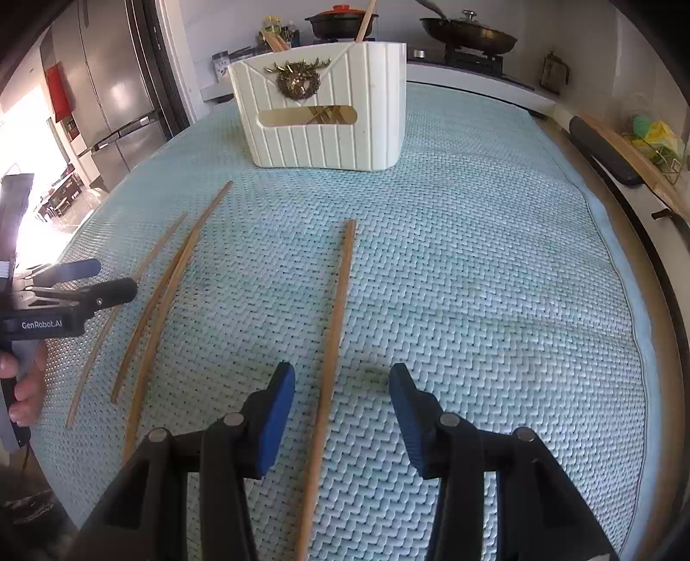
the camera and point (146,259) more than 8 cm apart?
Yes.
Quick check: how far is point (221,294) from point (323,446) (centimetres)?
Estimated: 11.2 cm.
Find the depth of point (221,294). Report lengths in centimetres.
Roughly 16.1 cm.
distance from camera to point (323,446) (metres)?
0.109 m or so.
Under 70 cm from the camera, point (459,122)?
Yes.
